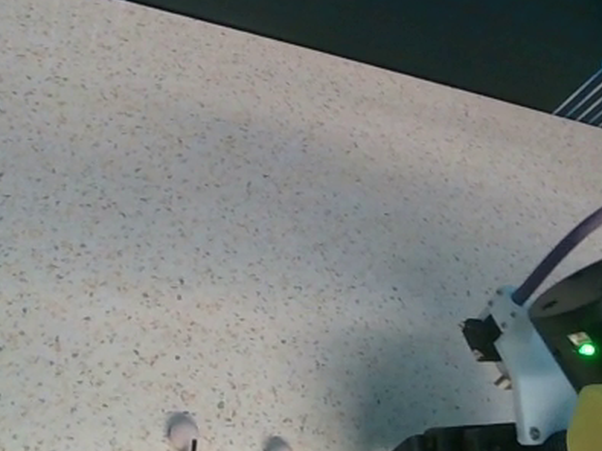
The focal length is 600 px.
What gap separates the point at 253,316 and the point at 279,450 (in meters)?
0.088

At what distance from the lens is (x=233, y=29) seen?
1.807ft

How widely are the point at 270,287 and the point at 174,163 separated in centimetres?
11.8

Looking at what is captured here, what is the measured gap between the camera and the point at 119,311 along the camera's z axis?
36.8cm

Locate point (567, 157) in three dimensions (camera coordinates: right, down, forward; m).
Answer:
(0.296, -0.076, 0.671)

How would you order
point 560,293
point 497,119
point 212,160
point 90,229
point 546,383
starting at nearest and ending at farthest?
point 560,293
point 546,383
point 90,229
point 212,160
point 497,119

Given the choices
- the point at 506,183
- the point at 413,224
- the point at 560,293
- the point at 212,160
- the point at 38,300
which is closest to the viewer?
the point at 560,293

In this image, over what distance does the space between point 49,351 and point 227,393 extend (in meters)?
0.110

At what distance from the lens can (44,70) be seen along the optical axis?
436 millimetres

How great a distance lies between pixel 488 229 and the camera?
55.3 centimetres

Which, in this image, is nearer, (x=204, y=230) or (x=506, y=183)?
(x=204, y=230)

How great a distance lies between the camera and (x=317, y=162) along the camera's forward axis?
506 mm

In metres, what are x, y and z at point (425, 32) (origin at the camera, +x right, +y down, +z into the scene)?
(0.123, -0.190, 0.583)

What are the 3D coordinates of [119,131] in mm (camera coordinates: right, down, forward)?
(-137, -71, 437)

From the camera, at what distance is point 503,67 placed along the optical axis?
0.635m

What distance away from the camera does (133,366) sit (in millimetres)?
355

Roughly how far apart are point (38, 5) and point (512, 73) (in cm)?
47.8

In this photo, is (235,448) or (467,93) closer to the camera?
(235,448)

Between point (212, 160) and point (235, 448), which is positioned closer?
point (235, 448)

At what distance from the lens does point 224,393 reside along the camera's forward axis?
14.61 inches

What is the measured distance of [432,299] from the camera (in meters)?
0.482

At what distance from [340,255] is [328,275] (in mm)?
23

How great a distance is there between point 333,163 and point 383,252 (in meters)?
0.089
